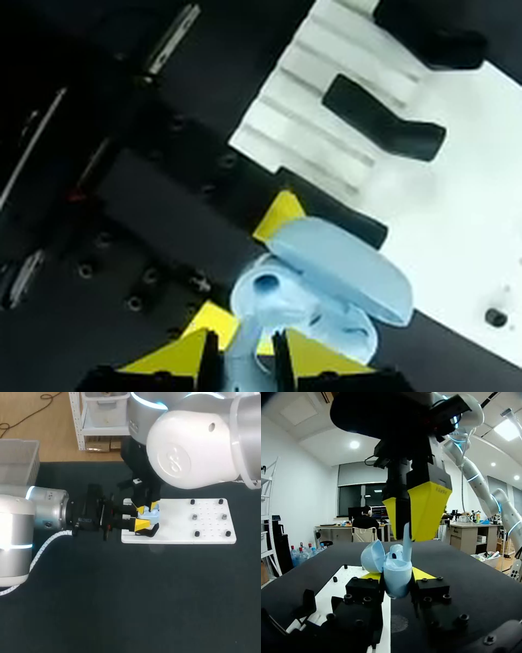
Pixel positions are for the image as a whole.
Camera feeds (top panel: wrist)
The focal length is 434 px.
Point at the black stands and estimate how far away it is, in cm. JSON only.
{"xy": [382, 121], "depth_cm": 22.7}
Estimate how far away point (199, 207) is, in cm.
25.6
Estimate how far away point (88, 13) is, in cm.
26.5
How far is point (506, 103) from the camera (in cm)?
24.2
